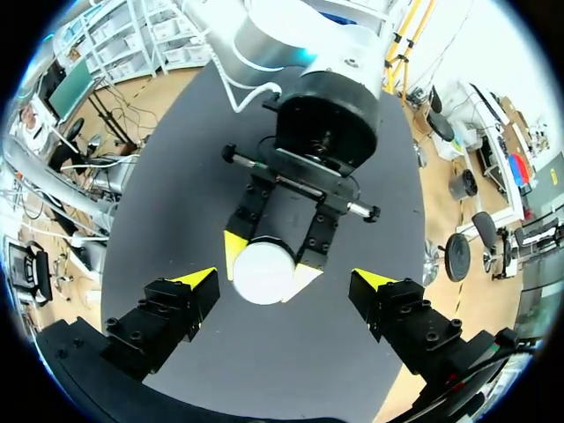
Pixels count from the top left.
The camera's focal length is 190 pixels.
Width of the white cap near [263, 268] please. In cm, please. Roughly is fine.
It's about 4 cm across.
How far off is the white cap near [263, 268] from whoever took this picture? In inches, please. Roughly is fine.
Approximately 4 in.
